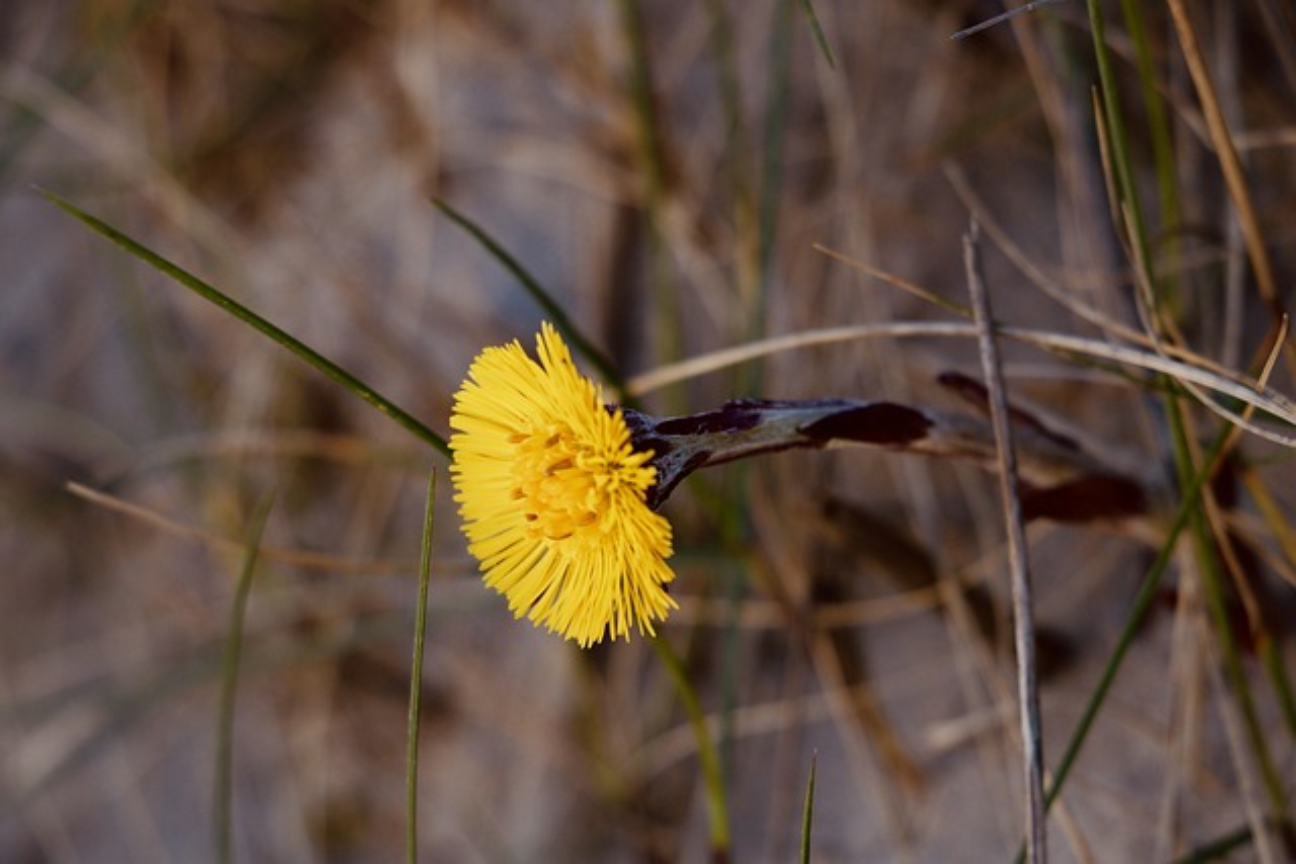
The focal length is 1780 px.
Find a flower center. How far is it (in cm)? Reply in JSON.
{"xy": [559, 482], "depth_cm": 12.9}
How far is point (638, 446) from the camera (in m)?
0.129
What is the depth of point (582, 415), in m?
0.128
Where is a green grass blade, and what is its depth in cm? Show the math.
Pixel: (256, 324)
Opposite edges: (45, 195), (446, 446)
Size in pixels = √((446 - 45)² + (446 - 195)²) = 473 px
Physical size ≈ 3.6 cm
Depth = focal length · physical size / size in pixels = 1780 · 3.6 / 473 = 13.5 cm
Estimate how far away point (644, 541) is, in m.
0.128
